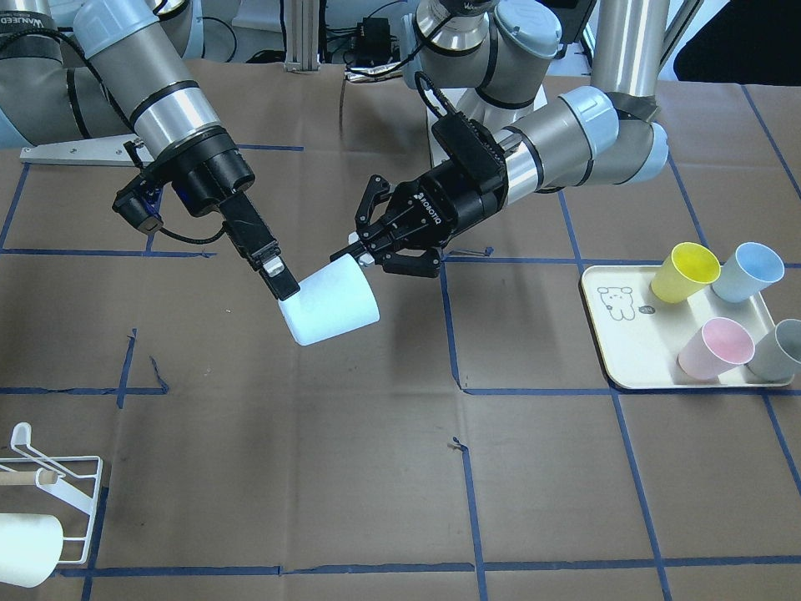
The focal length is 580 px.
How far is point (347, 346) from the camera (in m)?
0.893
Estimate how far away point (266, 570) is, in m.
0.732
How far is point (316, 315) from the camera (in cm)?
56.3
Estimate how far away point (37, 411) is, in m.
0.821
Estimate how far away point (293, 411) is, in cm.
83.7
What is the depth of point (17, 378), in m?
0.839
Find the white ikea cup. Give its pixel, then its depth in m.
(22, 550), 0.607 m
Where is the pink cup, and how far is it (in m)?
(721, 344), 0.881 m
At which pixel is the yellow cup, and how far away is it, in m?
(689, 266), 0.944 m
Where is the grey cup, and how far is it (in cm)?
(794, 345), 88.0 cm
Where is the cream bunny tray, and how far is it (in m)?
(642, 338), 0.919 m
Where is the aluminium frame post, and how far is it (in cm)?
(302, 15), 109.1 cm
